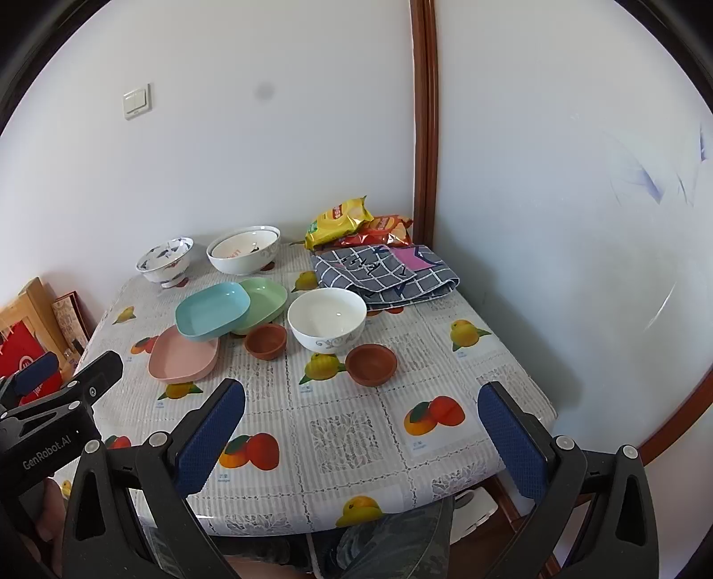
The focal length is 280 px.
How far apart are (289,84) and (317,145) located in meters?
0.20

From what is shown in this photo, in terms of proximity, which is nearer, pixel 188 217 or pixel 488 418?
pixel 488 418

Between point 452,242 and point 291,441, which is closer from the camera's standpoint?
point 291,441

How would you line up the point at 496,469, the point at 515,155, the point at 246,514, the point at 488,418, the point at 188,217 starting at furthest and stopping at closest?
the point at 188,217 > the point at 515,155 > the point at 496,469 > the point at 246,514 > the point at 488,418

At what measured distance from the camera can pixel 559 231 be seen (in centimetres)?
39.0

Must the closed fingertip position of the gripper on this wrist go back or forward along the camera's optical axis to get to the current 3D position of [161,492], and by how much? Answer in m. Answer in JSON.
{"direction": "back", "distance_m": 0.087}

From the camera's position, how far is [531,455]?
64 mm

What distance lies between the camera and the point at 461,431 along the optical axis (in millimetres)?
313

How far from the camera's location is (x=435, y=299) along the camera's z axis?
0.53 metres

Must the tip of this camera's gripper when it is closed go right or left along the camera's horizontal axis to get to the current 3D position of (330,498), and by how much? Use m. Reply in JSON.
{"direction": "left", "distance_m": 0.037}

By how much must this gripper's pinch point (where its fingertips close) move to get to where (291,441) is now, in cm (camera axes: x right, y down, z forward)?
(-9.0, 13.7, 18.0)

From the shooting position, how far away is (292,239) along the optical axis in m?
0.79

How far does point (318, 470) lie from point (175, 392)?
0.27 m

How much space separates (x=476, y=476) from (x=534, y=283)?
39.0 cm

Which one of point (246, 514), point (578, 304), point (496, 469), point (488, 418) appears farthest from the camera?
point (578, 304)

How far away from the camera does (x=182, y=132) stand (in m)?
0.51

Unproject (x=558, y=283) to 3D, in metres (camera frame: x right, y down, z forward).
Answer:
(0.365, -0.038, 0.417)

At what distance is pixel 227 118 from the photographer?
0.54 metres

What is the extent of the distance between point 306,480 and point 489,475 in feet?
0.76

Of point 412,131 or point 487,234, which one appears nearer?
point 487,234

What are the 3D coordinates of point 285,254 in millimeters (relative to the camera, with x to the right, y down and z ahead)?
(-205, -132, 707)

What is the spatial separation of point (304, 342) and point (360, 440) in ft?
0.53

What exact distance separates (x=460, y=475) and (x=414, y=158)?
0.81 meters

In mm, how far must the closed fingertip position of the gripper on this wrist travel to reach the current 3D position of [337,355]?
307

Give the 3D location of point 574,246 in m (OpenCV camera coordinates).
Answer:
(0.366, -0.098, 0.364)

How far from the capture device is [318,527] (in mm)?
234

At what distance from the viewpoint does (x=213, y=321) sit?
44.8cm
